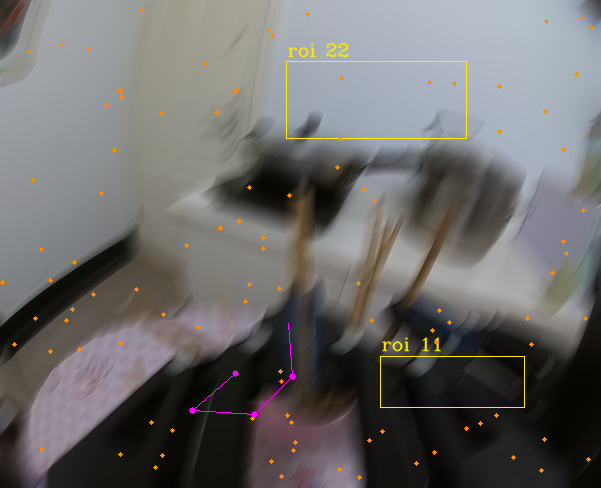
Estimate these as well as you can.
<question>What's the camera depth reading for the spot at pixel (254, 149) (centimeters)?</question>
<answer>50.3 centimetres</answer>
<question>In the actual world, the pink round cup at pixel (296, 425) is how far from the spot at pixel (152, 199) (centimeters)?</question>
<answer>142.6 centimetres</answer>
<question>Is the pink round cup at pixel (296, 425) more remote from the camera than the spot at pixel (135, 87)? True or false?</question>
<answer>false</answer>
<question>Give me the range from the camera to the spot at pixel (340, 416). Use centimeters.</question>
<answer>14.8 centimetres</answer>
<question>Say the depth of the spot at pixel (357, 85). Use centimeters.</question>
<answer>66.7 centimetres</answer>
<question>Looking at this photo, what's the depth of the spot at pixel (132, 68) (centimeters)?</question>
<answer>86.4 centimetres</answer>
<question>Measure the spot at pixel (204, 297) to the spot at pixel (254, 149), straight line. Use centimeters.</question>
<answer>39.0 centimetres</answer>
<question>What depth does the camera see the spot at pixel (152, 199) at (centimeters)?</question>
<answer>122.0 centimetres</answer>
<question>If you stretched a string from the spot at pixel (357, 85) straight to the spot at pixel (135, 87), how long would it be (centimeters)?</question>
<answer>119.5 centimetres</answer>
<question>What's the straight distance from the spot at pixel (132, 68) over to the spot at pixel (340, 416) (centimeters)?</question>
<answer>165.3 centimetres</answer>
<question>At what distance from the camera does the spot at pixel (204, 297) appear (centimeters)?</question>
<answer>59.4 centimetres</answer>
